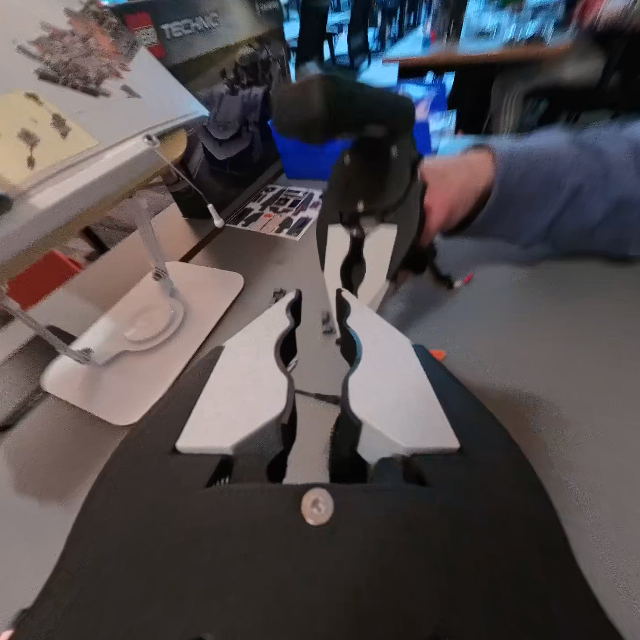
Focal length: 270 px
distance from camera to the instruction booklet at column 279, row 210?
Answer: 48.7 centimetres
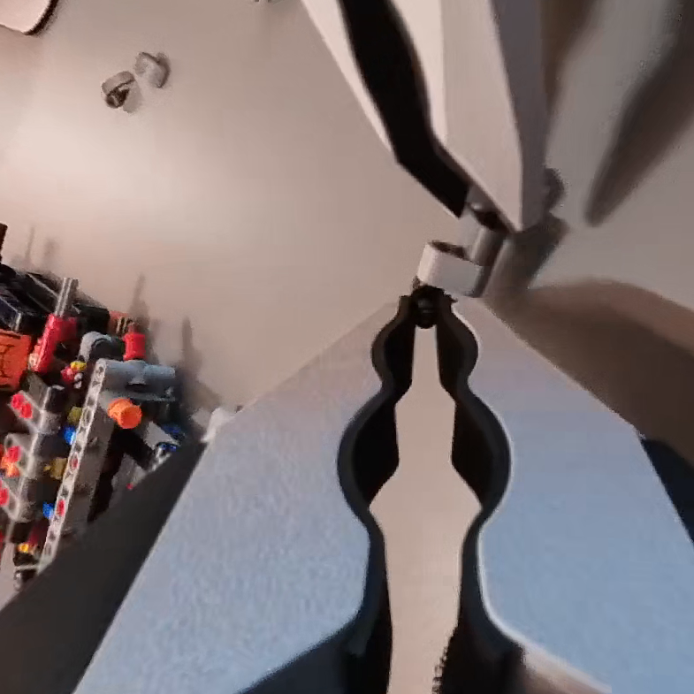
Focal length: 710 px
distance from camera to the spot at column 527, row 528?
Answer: 7.9 centimetres
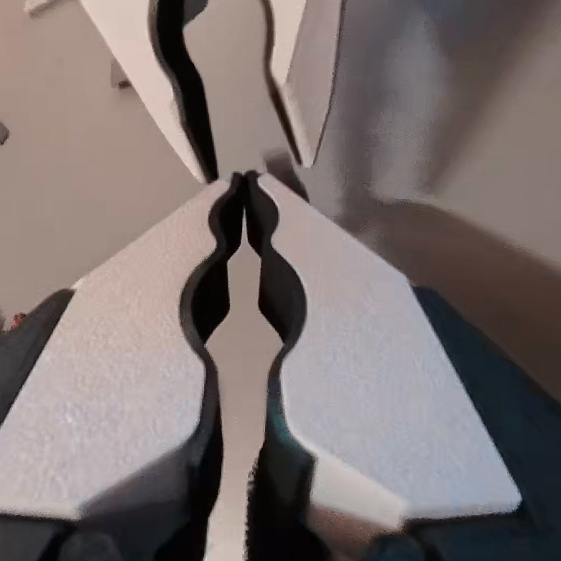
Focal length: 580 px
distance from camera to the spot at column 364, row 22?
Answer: 24.2 centimetres
